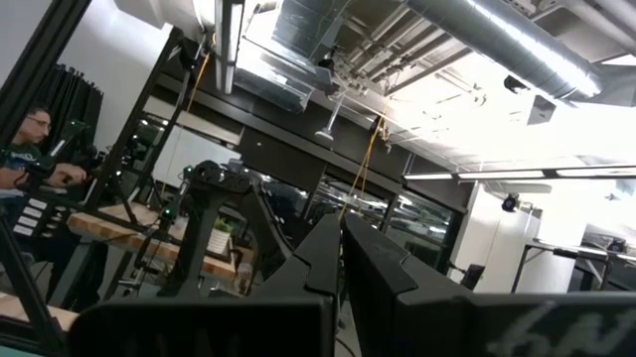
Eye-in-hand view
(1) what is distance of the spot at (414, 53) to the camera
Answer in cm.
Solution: 300.6 centimetres
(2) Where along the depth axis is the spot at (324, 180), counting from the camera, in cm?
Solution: 513.4 centimetres
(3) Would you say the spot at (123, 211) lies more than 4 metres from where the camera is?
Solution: No
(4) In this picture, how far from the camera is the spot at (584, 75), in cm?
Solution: 202.0 centimetres
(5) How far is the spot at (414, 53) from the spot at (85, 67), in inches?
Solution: 174.1 inches
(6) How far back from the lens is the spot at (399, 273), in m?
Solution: 0.066 metres
